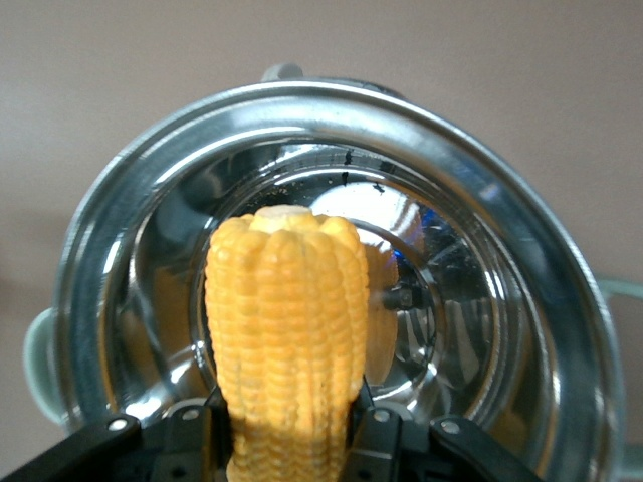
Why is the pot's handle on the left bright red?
It isn't red; it's pale green.
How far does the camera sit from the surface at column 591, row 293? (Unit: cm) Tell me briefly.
Approximately 13.4 cm.
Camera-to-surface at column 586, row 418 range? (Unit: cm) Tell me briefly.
Maybe 13.7 cm.
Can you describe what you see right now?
My black gripper is holding an ear of yellow corn in front of a shiny metal pot with pale green handles, against a plain brownish-grey surface.
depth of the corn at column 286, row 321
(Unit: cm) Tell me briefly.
Looks like 11.2 cm.
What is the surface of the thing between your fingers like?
It is bumpy, with kernels lined up in rows.
